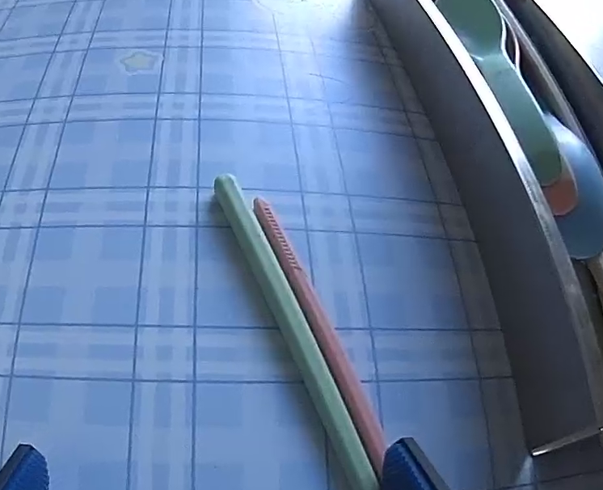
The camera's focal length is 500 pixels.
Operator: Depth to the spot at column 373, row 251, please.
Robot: 16.1 cm.
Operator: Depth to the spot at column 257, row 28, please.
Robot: 22.5 cm.
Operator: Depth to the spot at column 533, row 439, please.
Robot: 13.1 cm.
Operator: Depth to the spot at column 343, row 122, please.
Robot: 19.5 cm.
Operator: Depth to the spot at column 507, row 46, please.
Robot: 21.4 cm.
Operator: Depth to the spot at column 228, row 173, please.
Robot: 16.8 cm.
